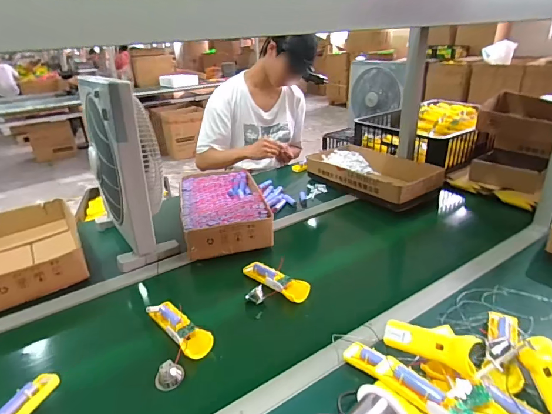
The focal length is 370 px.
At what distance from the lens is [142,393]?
682 millimetres

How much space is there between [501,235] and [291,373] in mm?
856

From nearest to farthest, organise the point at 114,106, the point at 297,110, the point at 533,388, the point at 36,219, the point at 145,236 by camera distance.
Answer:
the point at 533,388
the point at 114,106
the point at 145,236
the point at 36,219
the point at 297,110

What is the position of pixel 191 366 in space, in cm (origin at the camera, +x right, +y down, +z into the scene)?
(-14.3, 26.9, 63.0)

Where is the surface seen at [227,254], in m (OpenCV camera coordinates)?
(-0.118, 0.115, 0.907)

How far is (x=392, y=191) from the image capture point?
40.56 inches

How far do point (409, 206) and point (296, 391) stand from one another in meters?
0.705

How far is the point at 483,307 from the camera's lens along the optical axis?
67.8 cm

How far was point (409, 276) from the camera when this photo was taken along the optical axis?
55.70 inches

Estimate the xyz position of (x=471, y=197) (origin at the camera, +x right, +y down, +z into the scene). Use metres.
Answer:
(0.633, -0.031, 1.204)

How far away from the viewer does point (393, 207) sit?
1.102 m

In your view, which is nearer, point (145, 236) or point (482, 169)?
point (145, 236)

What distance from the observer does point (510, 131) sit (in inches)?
46.96

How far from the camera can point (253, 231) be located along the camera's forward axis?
2.942ft

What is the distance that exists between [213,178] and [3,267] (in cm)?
59.5

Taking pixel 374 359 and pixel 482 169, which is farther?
pixel 482 169

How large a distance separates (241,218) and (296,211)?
0.266 meters

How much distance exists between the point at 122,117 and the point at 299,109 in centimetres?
99.4

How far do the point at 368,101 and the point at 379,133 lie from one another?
2.199ft

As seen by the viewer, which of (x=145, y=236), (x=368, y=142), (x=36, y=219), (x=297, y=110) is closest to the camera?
(x=145, y=236)

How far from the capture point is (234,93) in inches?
58.89

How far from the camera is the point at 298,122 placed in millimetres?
1631

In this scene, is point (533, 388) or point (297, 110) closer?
point (533, 388)
